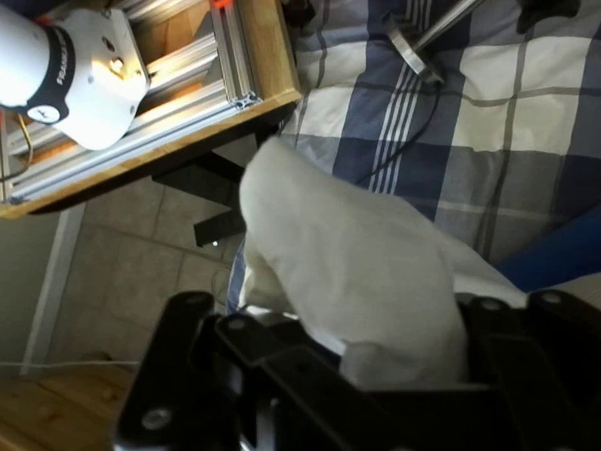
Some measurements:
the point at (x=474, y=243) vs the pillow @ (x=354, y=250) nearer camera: pillow @ (x=354, y=250)
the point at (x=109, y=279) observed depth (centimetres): 174.4
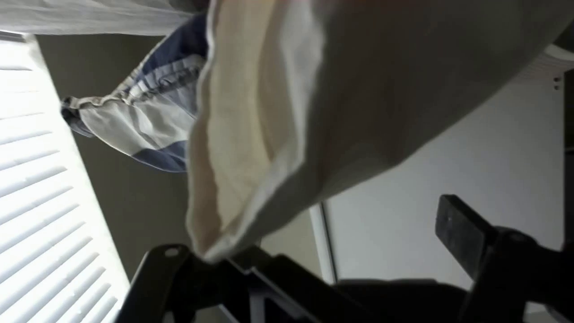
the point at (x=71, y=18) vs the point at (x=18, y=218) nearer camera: point at (x=71, y=18)
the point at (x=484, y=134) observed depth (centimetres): 63.1
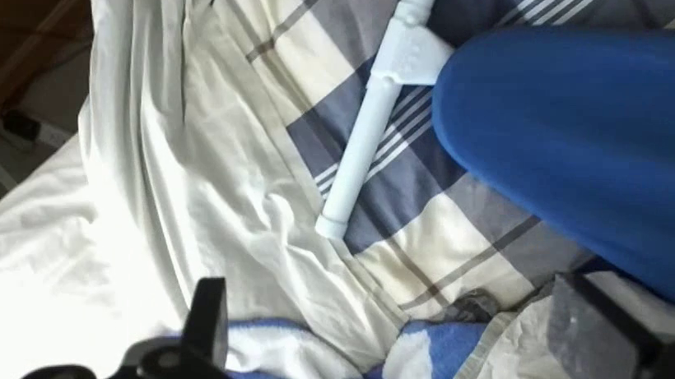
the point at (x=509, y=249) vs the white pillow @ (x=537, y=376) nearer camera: white pillow @ (x=537, y=376)
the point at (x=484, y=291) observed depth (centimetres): 61.9
